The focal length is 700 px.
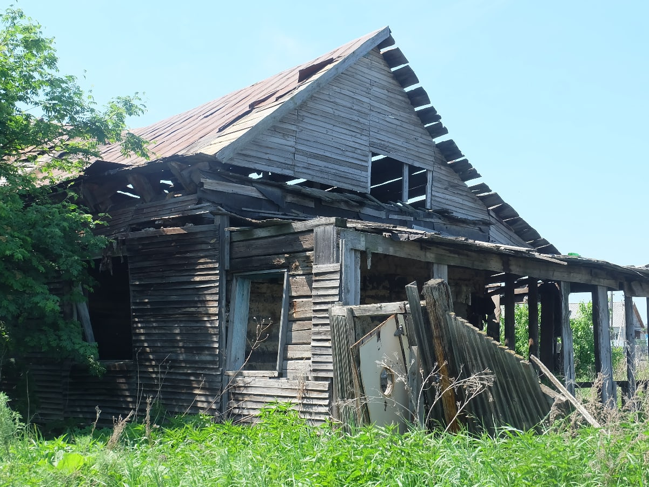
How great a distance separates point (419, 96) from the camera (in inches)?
497

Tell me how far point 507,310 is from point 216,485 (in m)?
9.30

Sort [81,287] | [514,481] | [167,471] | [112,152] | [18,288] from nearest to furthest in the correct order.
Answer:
[514,481]
[167,471]
[18,288]
[81,287]
[112,152]

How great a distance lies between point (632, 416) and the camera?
17.2 ft

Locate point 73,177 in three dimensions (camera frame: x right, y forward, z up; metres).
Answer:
(-3.72, 10.35, 0.98)

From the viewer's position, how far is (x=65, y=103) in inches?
363

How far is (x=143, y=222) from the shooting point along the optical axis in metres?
10.0

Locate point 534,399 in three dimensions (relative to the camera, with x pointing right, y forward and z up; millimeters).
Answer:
(1707, 5707, -1271)

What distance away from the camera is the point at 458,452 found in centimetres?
482

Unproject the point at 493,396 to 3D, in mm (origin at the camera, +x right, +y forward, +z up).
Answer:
(1357, 5623, -1227)

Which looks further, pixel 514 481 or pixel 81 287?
pixel 81 287

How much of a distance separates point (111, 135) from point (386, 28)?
5207mm

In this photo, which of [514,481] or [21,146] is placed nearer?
[514,481]

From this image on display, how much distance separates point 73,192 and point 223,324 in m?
2.68

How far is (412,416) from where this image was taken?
5962 millimetres

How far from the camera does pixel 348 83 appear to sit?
38.2ft

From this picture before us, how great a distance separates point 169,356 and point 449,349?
15.5ft

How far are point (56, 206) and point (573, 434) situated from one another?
6591 mm

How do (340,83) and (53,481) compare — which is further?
(340,83)

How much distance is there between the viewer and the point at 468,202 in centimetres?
1343

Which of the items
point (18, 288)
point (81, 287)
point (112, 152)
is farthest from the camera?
point (112, 152)

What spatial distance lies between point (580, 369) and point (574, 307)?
29394 mm

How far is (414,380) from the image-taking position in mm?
5966
